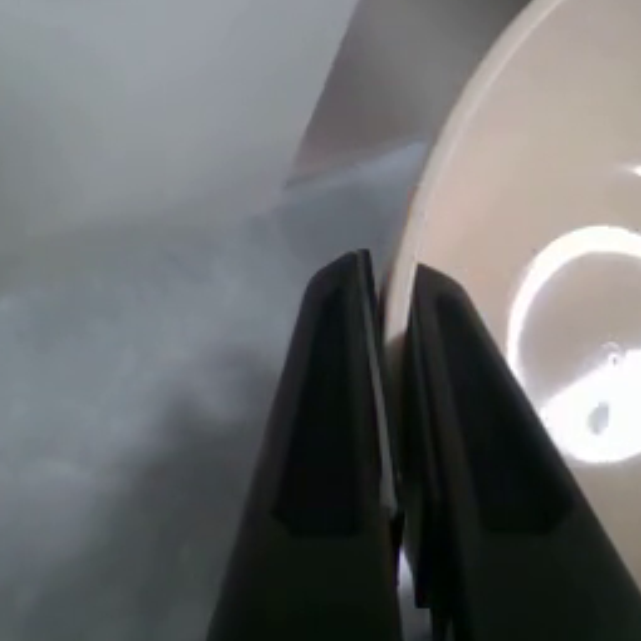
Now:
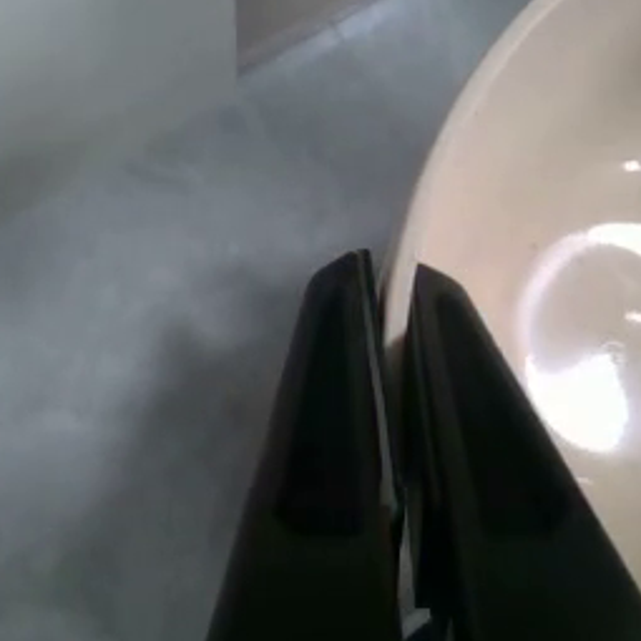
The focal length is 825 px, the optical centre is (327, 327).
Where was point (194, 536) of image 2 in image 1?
[169, 592]
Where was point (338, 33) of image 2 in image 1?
[355, 170]
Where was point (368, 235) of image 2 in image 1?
hidden
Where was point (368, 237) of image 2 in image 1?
hidden
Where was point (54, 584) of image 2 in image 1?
[30, 622]
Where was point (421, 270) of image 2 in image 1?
on the gripper
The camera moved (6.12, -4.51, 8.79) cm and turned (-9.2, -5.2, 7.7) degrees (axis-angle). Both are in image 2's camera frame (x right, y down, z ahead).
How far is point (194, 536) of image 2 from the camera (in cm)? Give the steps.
Same point in image 1: (169, 592)
Lens distortion: small
Without the rotation = (169, 592) rotated by (9.2, 5.2, -7.7) degrees = (276, 463)
Parallax in x = 276 - 194 = 82 px
Pixels from centre = 276 - 327 = -51 px
Depth = (focal length * move right - pixels from centre * move ahead) / parallax = (825 * 6.12 - (-51) * 8.79) / 82 = (5049 - (-448.29)) / 82 = 5497.29 / 82 = 67.0 cm
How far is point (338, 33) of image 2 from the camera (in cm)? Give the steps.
Same point in image 1: (355, 170)
Lens distortion: small
Without the rotation = (355, 170) rotated by (9.2, 5.2, -7.7) degrees = (402, 18)
Parallax in x = 402 - 338 = 64 px
Pixels from centre = 402 - 327 = 75 px
Depth = (focal length * move right - pixels from centre * move ahead) / parallax = (825 * 6.12 - 75 * 8.79) / 64 = (5049 - 659.25) / 64 = 4389.75 / 64 = 68.6 cm
